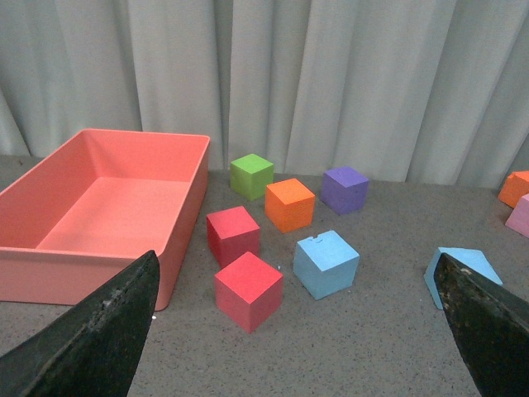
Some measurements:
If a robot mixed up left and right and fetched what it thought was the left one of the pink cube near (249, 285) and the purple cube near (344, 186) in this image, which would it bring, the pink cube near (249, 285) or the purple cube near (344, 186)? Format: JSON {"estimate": "the purple cube"}
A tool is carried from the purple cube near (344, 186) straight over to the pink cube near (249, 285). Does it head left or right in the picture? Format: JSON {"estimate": "left"}
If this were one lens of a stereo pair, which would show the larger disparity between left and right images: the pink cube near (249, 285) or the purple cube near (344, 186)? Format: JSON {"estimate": "the pink cube"}
